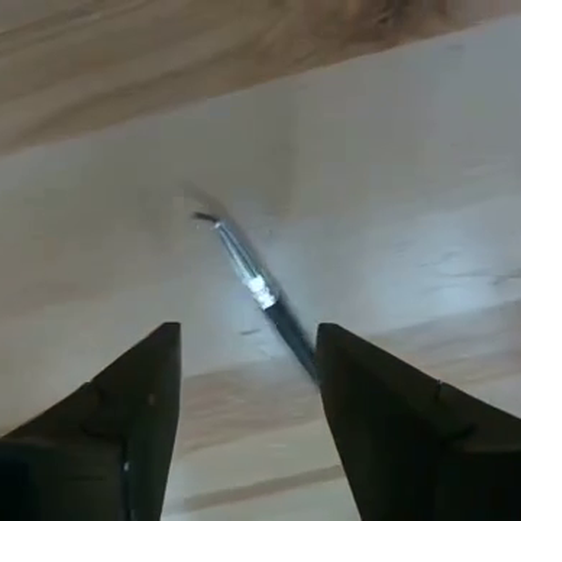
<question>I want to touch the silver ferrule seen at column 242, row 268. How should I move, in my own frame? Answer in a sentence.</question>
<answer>Along the gripper's own axes, the silver ferrule seen at column 242, row 268 is offset from the fingertips by 0.2 centimetres to the left, 1.3 centimetres up and 1.9 centimetres forward.</answer>
